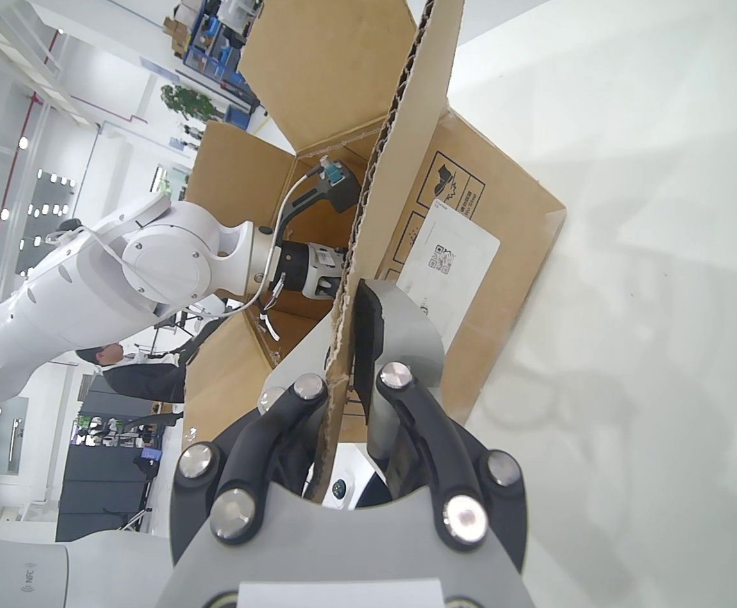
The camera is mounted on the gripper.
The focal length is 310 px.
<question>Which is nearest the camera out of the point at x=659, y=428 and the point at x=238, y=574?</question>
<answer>point at x=238, y=574</answer>
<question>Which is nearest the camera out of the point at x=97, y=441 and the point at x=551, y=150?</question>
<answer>point at x=551, y=150</answer>
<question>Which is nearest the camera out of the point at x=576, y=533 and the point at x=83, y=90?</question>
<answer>point at x=576, y=533</answer>
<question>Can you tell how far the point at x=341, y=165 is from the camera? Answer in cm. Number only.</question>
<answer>31.5</answer>
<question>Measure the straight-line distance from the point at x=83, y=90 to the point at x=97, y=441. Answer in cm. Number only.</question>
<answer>578.1</answer>
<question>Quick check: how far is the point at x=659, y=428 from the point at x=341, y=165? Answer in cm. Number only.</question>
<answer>33.3</answer>
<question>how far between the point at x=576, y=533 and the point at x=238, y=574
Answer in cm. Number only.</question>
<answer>24.9</answer>
